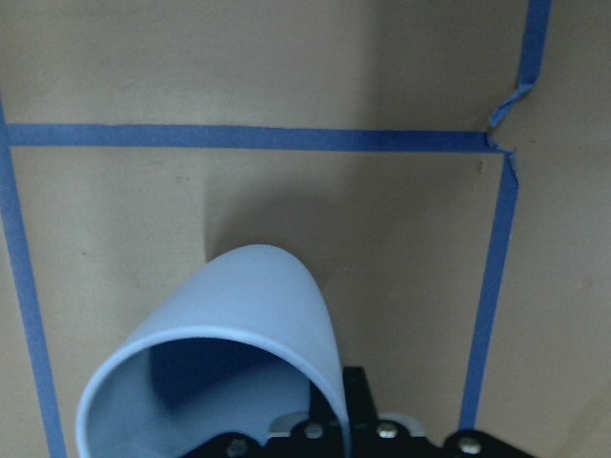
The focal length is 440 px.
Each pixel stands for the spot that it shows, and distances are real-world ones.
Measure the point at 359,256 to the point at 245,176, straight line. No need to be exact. 69mm or so.
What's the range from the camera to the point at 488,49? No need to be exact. About 194mm from the camera.
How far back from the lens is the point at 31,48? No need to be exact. About 188mm from the camera.
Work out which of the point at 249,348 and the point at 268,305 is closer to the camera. The point at 268,305 is closest.
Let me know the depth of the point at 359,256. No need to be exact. Maybe 224mm.
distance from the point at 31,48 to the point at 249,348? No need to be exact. Roughly 166mm.
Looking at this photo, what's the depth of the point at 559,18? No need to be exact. Its depth is about 191mm.
